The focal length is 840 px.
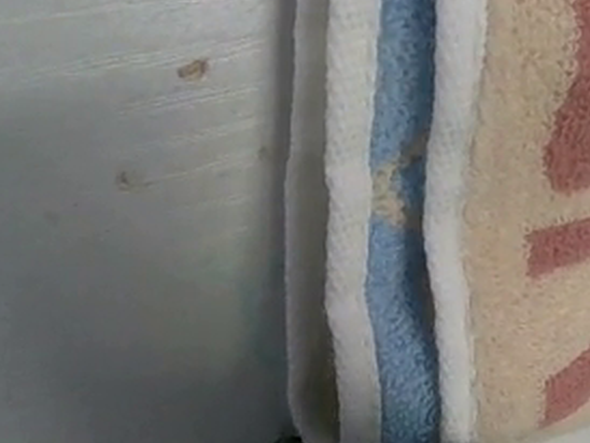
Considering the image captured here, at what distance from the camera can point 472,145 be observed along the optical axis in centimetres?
10.3

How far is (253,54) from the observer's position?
0.103 metres

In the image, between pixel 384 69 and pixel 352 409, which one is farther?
pixel 352 409

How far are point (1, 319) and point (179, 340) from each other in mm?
24

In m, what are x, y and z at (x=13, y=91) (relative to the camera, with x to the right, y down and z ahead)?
(-0.029, -0.013, 0.093)

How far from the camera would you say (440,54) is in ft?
0.314

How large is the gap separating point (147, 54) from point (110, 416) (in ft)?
0.177

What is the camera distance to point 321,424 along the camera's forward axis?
0.131m

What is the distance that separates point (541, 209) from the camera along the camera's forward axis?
0.113 metres

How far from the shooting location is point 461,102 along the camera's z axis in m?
0.099

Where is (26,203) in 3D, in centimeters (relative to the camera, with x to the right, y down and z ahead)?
(-3.0, -0.2, 10.1)

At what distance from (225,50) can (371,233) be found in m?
0.028

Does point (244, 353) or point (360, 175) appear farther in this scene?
point (244, 353)

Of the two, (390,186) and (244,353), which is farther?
(244,353)

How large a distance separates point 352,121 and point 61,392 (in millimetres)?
55

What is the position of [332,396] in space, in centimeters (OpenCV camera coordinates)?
(0.6, 2.6, 12.4)

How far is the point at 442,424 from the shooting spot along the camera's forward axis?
12.6 cm

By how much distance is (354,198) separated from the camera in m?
0.103

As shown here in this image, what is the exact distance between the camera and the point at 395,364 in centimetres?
11.7

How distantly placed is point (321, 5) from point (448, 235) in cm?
3.3

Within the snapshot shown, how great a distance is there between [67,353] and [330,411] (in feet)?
0.128
